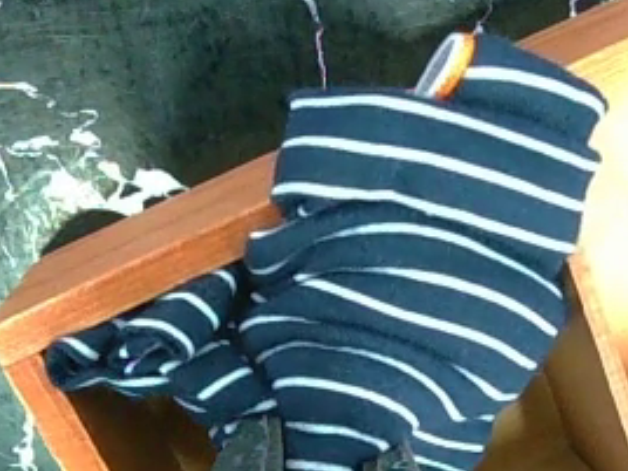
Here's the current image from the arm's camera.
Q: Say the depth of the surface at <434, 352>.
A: 5.2 inches
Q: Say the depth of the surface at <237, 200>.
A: 5.9 inches
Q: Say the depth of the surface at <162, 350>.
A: 5.6 inches
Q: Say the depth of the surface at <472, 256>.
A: 5.2 inches
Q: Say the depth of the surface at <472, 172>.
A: 5.2 inches
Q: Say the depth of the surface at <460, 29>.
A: 7.3 inches
